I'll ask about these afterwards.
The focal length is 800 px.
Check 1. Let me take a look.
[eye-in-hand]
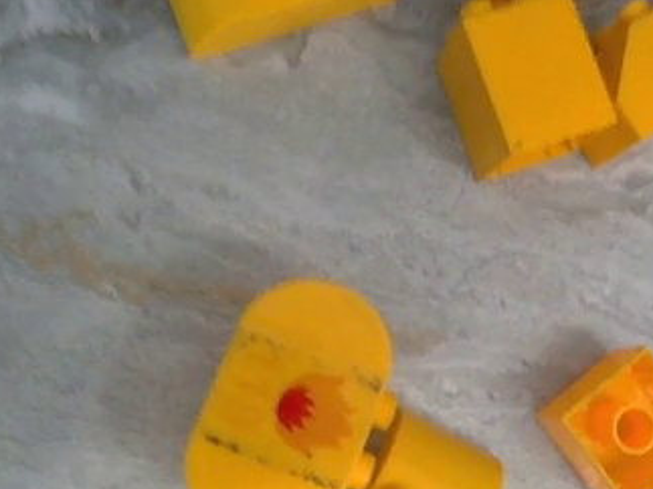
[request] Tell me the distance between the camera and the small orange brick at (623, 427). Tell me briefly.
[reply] Estimated at 21 centimeters.
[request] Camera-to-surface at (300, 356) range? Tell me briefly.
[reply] Looks like 19 centimeters.
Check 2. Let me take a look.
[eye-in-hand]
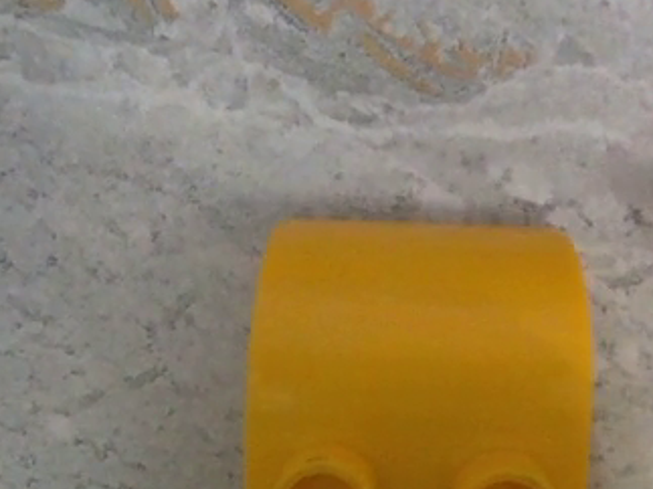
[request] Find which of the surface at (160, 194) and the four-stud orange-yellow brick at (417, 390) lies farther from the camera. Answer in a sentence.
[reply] The surface at (160, 194) is further away.
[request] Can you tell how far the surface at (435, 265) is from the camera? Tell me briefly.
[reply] 8 centimeters, roughly.
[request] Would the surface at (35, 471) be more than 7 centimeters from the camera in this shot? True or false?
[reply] true
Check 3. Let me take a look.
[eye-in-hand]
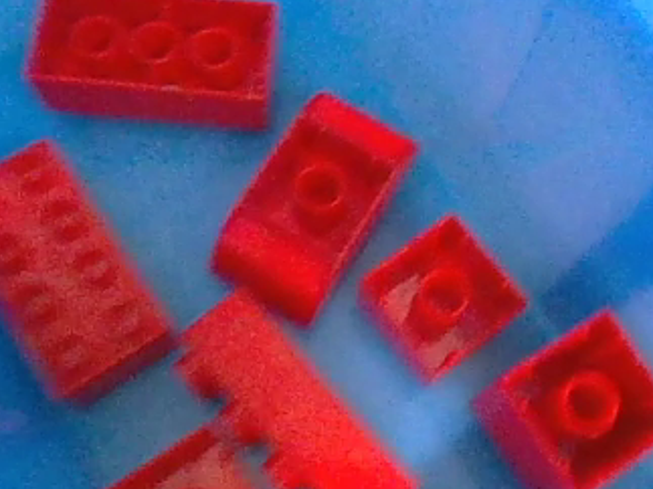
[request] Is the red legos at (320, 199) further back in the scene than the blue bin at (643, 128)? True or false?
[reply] true
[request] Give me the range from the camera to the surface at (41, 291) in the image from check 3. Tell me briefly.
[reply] Roughly 20 centimeters from the viewpoint.
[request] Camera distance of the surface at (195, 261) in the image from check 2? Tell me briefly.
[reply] 9 centimeters.
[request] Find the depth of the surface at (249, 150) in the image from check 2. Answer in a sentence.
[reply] The camera is 9 centimeters from the surface at (249, 150) in the image from check 2.
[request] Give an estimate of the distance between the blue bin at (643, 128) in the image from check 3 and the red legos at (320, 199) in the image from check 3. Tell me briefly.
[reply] roughly 10 centimeters
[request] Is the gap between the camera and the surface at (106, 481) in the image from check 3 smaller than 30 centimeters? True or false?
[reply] true
